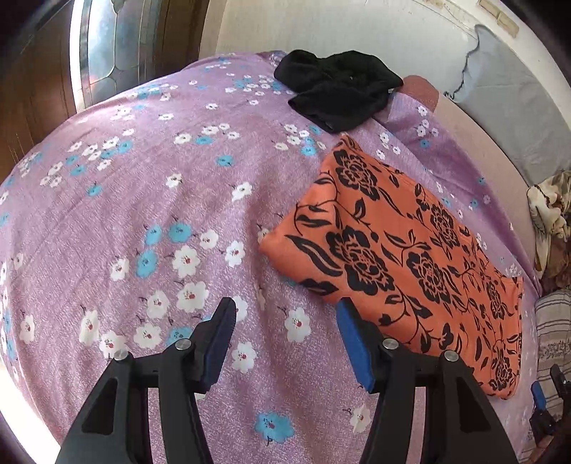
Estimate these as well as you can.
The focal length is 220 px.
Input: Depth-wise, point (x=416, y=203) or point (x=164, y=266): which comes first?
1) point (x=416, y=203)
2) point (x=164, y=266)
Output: 2
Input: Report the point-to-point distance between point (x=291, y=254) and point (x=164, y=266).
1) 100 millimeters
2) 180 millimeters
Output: 1
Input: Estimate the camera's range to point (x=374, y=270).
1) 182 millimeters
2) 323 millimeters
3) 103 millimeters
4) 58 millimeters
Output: 1
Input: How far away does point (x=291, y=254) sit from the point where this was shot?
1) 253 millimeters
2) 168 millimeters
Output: 2
